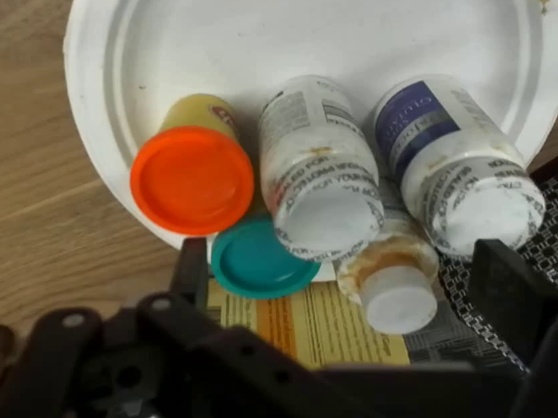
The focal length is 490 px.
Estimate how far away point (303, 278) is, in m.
0.226
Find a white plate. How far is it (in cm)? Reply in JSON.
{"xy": [327, 16], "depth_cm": 21.5}
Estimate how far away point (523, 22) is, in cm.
20.3
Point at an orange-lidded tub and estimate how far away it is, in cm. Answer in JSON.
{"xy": [191, 178], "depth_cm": 19.5}
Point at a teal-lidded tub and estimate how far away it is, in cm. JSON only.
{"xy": [262, 261], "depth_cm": 22.5}
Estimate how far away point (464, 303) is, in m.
0.242
